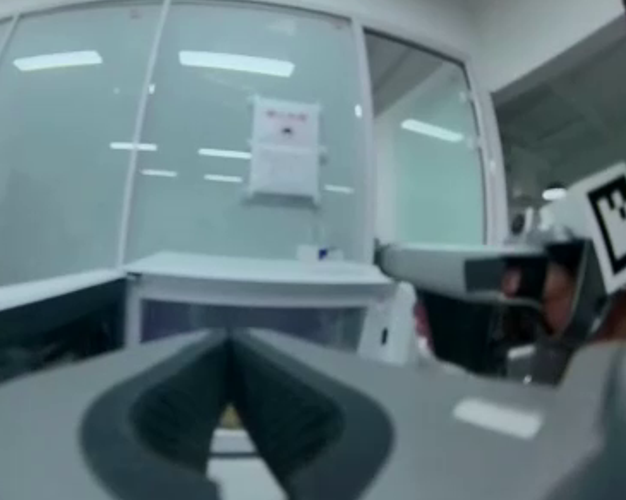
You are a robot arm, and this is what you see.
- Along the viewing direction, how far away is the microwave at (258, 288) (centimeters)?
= 28.3
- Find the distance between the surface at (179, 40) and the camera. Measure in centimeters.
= 87.3
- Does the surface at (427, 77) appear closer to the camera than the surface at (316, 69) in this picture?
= No.
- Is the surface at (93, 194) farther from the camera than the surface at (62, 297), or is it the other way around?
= surface at (93, 194)
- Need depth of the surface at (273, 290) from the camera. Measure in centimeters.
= 29.0
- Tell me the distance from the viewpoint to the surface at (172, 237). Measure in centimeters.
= 93.1
